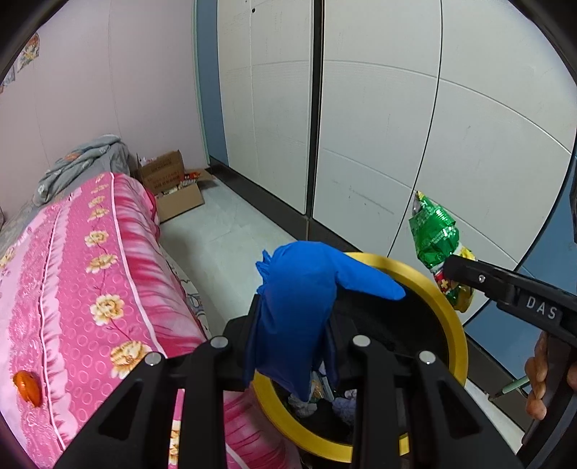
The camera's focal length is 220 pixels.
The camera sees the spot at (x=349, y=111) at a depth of 55 cm.
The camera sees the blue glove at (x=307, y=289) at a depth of 9 cm.
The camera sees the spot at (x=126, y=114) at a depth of 97 cm.
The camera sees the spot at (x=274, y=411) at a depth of 16 cm.
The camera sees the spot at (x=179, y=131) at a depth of 132 cm.
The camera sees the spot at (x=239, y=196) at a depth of 145 cm.
